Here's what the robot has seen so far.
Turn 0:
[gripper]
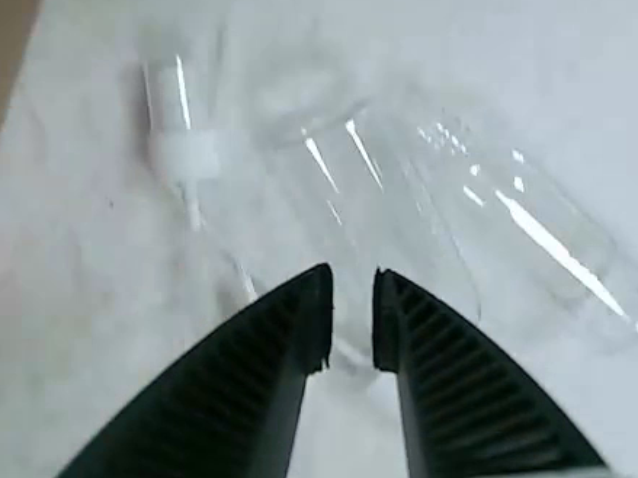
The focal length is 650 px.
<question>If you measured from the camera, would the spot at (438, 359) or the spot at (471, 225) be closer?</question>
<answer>Looks like the spot at (438, 359).</answer>
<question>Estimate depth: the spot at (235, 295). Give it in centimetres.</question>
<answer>Around 25.0 centimetres.</answer>
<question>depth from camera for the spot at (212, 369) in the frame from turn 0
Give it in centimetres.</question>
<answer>10.8 centimetres from the camera.</answer>
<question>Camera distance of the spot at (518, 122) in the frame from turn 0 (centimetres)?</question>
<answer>Approximately 25.3 centimetres.</answer>
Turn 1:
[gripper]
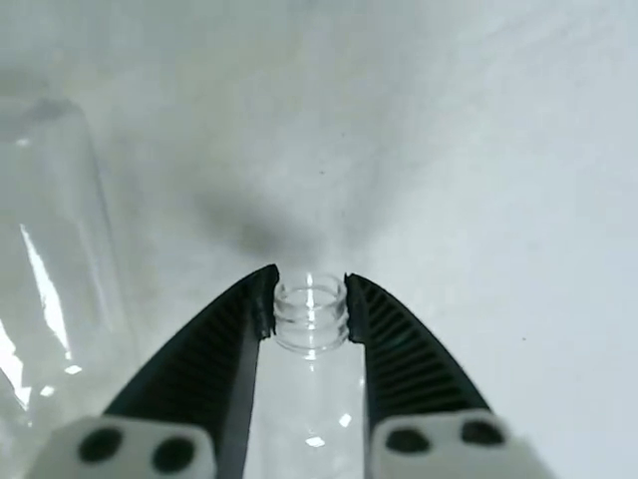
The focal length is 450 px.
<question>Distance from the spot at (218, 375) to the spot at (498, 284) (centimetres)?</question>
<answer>They're about 11.9 centimetres apart.</answer>
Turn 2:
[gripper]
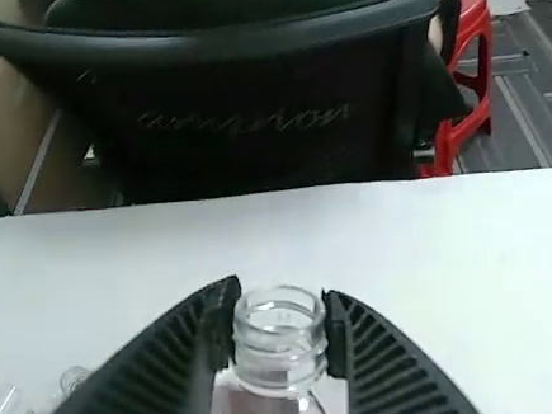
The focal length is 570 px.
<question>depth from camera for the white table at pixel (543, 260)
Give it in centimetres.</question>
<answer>Estimated at 48.6 centimetres.</answer>
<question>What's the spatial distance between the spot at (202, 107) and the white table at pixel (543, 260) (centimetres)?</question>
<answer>About 37.5 centimetres, straight-line.</answer>
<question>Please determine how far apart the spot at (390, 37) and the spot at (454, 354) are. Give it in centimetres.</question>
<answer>Estimated: 32.1 centimetres.</answer>
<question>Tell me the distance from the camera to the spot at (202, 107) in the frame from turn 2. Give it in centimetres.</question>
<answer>Its depth is about 62.7 centimetres.</answer>
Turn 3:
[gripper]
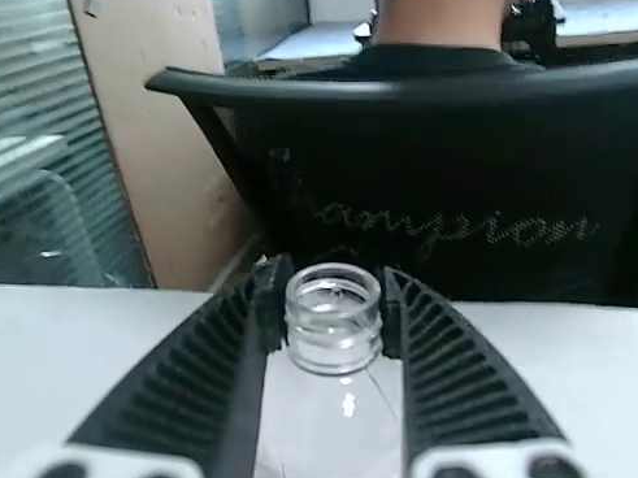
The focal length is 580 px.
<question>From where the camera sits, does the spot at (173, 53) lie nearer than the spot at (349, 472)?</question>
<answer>no</answer>
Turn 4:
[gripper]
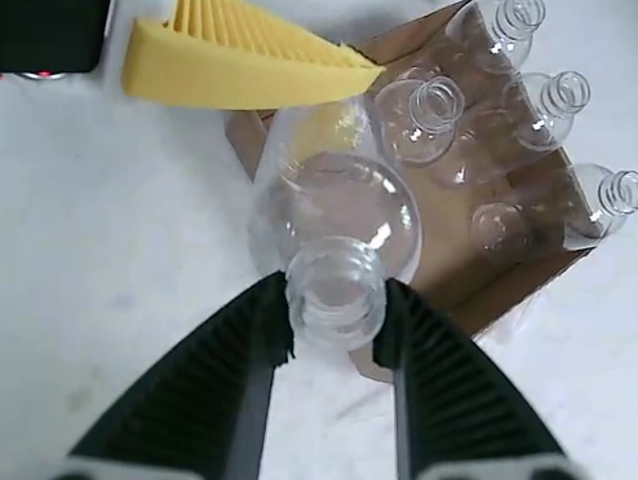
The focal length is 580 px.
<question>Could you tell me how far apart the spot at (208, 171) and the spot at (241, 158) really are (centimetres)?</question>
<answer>Approximately 1.9 centimetres.</answer>
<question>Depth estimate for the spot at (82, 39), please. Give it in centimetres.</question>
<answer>Roughly 13.8 centimetres.</answer>
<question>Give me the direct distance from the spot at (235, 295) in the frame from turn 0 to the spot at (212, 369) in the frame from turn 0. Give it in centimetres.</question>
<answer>Straight line: 14.3 centimetres.</answer>
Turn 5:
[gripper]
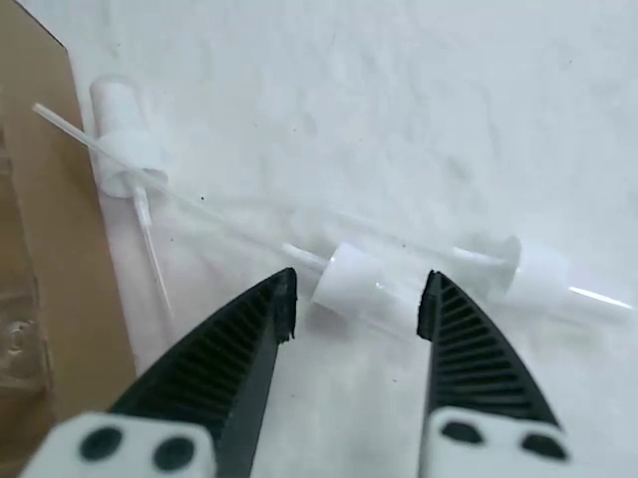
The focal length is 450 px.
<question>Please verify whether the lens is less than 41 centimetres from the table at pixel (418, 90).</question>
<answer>yes</answer>
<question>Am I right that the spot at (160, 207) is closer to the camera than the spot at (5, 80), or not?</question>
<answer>no</answer>
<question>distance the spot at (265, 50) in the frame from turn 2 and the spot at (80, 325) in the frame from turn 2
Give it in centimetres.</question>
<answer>I get 29.6 centimetres.</answer>
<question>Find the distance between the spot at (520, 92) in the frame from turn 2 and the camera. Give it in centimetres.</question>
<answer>It's roughly 189.0 centimetres from the lens.</answer>
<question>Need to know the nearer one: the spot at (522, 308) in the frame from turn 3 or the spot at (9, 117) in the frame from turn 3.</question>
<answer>The nearer one is the spot at (522, 308) in the frame from turn 3.</answer>
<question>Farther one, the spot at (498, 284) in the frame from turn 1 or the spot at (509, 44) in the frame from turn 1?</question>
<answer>The spot at (498, 284) in the frame from turn 1 is farther.</answer>
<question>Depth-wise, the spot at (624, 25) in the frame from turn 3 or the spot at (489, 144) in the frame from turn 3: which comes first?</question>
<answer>Pretty sure it's the spot at (489, 144) in the frame from turn 3.</answer>
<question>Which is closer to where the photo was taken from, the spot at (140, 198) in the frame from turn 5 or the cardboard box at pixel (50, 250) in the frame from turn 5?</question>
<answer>It's the cardboard box at pixel (50, 250) in the frame from turn 5.</answer>
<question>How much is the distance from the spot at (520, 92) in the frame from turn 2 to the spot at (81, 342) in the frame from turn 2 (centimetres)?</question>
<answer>That's roughly 177.3 centimetres.</answer>
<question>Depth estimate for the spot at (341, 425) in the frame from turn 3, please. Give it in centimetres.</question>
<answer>Somewhere near 38.1 centimetres.</answer>
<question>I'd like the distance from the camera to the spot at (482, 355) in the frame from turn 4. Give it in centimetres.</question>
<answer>Roughly 10.8 centimetres.</answer>
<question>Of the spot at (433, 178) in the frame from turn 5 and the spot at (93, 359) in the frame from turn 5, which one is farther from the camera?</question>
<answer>The more distant is the spot at (433, 178) in the frame from turn 5.</answer>
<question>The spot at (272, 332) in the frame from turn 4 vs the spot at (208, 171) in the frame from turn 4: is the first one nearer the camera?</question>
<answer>yes</answer>
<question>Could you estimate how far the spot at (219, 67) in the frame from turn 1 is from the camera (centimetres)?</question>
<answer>12.9 centimetres.</answer>
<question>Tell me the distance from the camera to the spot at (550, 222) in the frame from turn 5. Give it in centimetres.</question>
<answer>Close to 17.2 centimetres.</answer>
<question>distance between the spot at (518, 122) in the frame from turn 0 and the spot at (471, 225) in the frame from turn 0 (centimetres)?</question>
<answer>Looks like 4.5 centimetres.</answer>
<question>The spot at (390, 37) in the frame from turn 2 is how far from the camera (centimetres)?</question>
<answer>It's 58.1 centimetres away.</answer>
